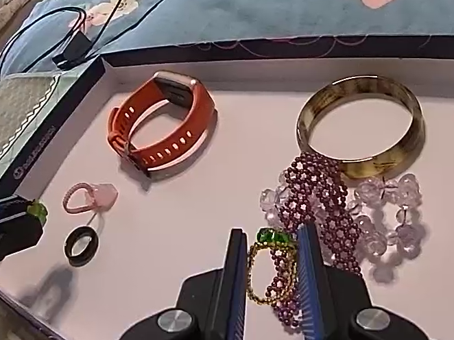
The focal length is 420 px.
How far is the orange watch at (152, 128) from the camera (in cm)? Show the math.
Actual span ≈ 6.1 cm
Edge pixels: (121, 155), (203, 85)
Span in the image = √((203 − 121)² + (155 − 85)²) = 108 px
Distance = focal length × actual span ÷ span in the image = 420 × 6.1 ÷ 108 = 23.7 cm
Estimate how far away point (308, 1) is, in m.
0.42
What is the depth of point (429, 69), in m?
0.20
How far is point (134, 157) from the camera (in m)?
0.22
